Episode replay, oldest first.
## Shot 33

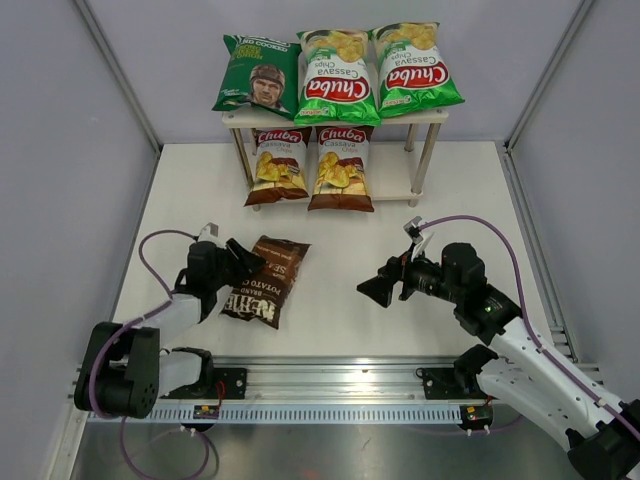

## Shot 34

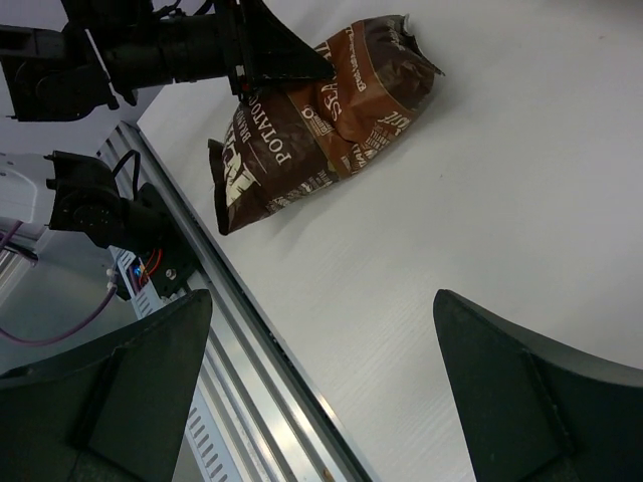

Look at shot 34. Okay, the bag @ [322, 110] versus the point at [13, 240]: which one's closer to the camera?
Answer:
the bag @ [322, 110]
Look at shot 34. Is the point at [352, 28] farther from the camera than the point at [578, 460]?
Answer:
yes
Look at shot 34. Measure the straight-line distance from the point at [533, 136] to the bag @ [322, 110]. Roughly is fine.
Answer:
0.18 m
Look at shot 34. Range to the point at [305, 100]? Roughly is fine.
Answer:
0.37 m
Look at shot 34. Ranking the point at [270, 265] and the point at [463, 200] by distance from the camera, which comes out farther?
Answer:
the point at [270, 265]
